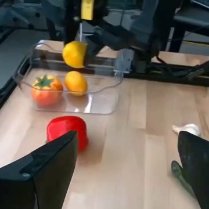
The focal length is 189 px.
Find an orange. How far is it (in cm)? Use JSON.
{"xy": [75, 83], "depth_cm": 49.2}
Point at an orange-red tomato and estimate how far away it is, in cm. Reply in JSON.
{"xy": [46, 90], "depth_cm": 43.8}
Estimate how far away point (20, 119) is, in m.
0.47
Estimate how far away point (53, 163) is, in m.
0.07
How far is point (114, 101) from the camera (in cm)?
50.8
